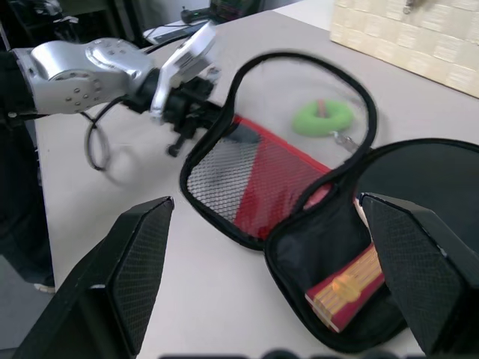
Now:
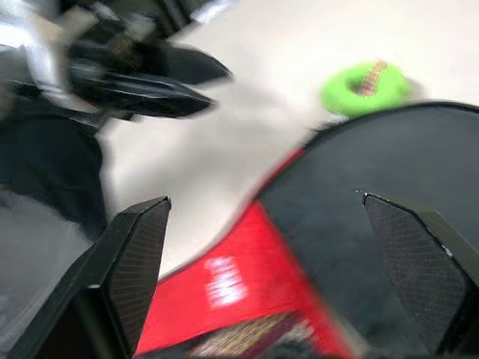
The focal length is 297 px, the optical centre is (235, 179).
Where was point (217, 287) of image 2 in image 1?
hidden
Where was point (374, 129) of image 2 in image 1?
[244, 158]
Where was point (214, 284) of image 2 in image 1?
hidden
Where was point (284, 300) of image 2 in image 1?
hidden
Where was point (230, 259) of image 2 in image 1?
hidden
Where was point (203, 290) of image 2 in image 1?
hidden
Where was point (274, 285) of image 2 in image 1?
hidden
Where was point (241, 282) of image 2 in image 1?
hidden
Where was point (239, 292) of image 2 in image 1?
hidden
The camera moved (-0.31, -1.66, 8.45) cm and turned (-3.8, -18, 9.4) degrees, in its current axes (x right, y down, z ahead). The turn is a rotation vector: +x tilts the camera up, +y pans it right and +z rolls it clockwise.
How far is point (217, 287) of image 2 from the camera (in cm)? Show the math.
Same point in image 1: hidden, so can't triangulate
Estimated depth ≈ 21.5 cm
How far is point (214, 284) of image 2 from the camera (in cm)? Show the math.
Same point in image 1: hidden, so can't triangulate
Estimated depth ≈ 21.7 cm
